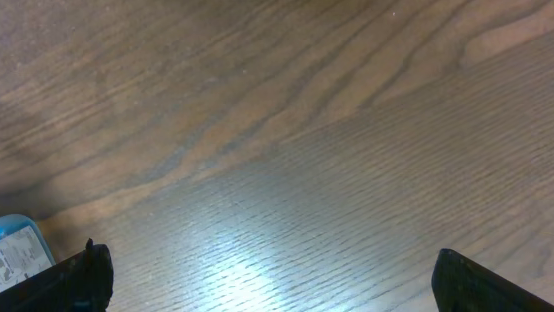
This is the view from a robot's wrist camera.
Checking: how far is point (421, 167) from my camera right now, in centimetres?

25.0

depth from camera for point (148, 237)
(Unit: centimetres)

26.0

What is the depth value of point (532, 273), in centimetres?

26.2

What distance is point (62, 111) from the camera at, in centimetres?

24.6

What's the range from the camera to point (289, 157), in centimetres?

25.0

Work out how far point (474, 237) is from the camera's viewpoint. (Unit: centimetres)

25.8

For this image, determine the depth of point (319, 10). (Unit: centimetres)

23.5

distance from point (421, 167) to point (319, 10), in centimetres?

14.1

